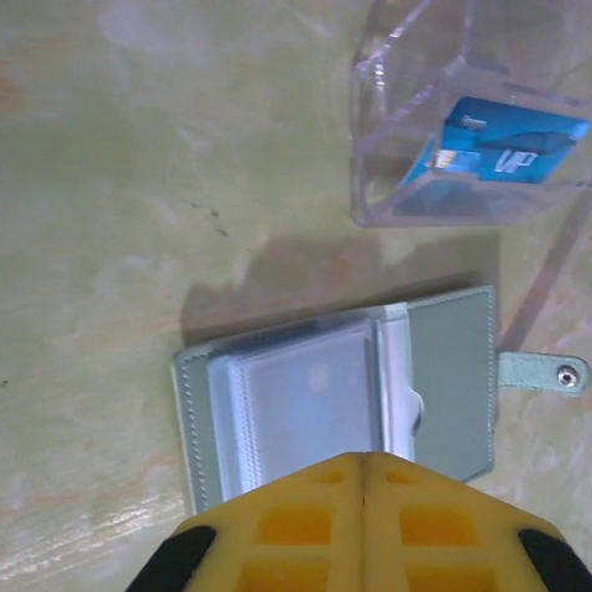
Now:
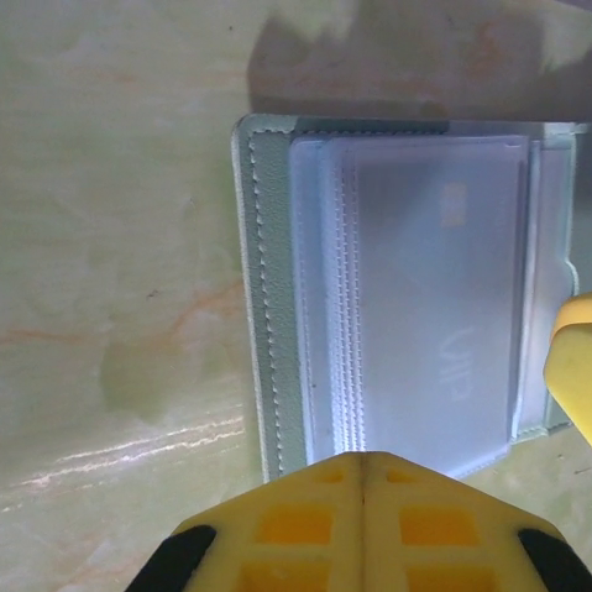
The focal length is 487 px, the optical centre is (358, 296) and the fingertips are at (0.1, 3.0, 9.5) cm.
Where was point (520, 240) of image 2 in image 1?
[373, 385]
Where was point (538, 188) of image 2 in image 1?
[383, 349]
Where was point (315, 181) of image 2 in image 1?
[225, 382]
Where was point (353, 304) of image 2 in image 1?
[255, 452]
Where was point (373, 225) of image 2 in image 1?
[265, 401]
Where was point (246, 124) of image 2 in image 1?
[179, 356]
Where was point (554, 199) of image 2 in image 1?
[398, 352]
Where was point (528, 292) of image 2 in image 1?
[385, 414]
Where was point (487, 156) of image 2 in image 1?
[340, 343]
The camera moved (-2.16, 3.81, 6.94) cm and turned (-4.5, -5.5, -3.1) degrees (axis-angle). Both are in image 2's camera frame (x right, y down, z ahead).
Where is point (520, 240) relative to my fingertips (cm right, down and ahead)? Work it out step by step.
Match in image 1: (373, 385)
Lens distortion: small
Corrected for the turn = (373, 385) rotated by (4.5, 5.5, 3.1) degrees = (416, 348)
Disparity in y = 348 − 240 = 108 px
Pixels from centre = 348 − 296 = 52 px
Depth = (focal length × move down − pixels from centre × move ahead) / disparity = (487 × 3.81 − 52 × 6.94) / 108 = (1855.47 − 360.88) / 108 = 1494.59 / 108 = 13.8 cm
Right of the camera = (x − centre x) × depth / focal length = (520 − 358) × 13.8 / 487 = 4.6 cm
Down from the camera = (y − centre y) × depth / focal length = (240 − 296) × 13.8 / 487 = -1.6 cm
From the fingertips = (right, down, depth) − fingertips = (4.6, -1.6, 13.8) − (0.1, 3.0, 9.5) = (4.5, -4.6, 4.3) cm
Would closing now pinch that exact spot? no
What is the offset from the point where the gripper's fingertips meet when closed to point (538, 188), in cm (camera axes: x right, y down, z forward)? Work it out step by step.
Match in image 1: (383, 349)
Lens distortion: small
Corrected for the turn = (383, 349) rotated by (4.5, 5.5, 3.1) degrees = (428, 313)
Disparity in y = 313 − 188 = 125 px
Pixels from centre = 313 − 296 = 17 px
Depth = (focal length × move down − pixels from centre × move ahead) / disparity = (487 × 3.81 − 17 × 6.94) / 125 = (1855.47 − 117.98) / 125 = 1737.49 / 125 = 13.9 cm
Right of the camera = (x − centre x) × depth / focal length = (538 − 358) × 13.9 / 487 = 5.1 cm
Down from the camera = (y − centre y) × depth / focal length = (188 − 296) × 13.9 / 487 = -3.1 cm
From the fingertips = (right, down, depth) − fingertips = (5.1, -3.1, 13.9) − (0.1, 3.0, 9.5) = (5.0, -6.1, 4.4) cm
Would closing now pinch that exact spot? no
